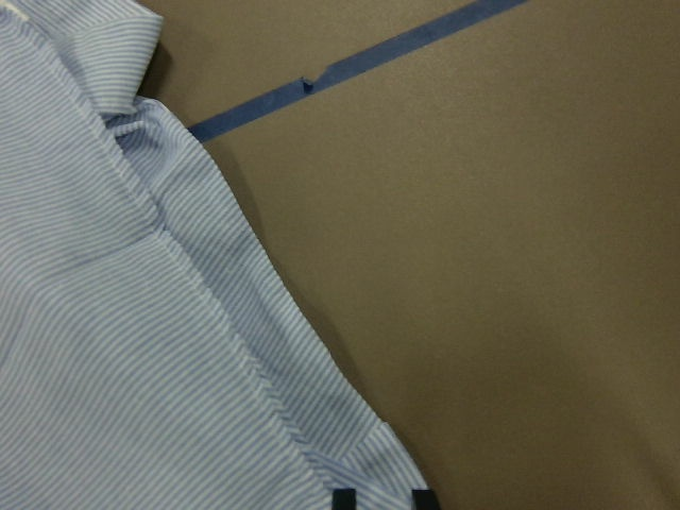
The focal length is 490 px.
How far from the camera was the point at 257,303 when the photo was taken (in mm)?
194

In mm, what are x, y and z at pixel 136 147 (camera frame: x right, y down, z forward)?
(-90, -47, 215)

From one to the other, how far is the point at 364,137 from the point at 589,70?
0.309ft

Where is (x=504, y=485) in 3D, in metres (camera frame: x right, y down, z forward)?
(0.056, 0.080, 0.170)

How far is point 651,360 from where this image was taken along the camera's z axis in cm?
17.1

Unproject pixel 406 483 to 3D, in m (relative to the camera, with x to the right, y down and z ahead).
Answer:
(0.022, 0.080, 0.170)

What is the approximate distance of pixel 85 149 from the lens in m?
0.205

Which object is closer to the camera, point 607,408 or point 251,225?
point 607,408

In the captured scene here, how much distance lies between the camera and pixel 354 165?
0.204 metres

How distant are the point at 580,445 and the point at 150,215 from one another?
0.181 meters

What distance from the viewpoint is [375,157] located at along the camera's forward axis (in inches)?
8.01

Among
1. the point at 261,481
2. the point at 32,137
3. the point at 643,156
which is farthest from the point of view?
the point at 32,137

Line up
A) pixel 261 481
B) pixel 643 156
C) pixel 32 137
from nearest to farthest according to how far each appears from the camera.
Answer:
pixel 261 481 → pixel 643 156 → pixel 32 137

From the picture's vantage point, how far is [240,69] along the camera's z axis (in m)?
0.222

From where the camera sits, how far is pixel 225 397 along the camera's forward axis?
0.566ft

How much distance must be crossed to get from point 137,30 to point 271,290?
0.437 feet

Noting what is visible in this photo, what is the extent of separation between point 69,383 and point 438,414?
0.446 feet

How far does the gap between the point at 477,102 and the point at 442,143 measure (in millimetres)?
23

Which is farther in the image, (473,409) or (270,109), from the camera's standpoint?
(270,109)

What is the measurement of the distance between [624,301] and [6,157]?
0.850 ft

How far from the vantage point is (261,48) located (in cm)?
22.3

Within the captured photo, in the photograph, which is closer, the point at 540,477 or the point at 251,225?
the point at 540,477

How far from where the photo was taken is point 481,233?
0.190 meters
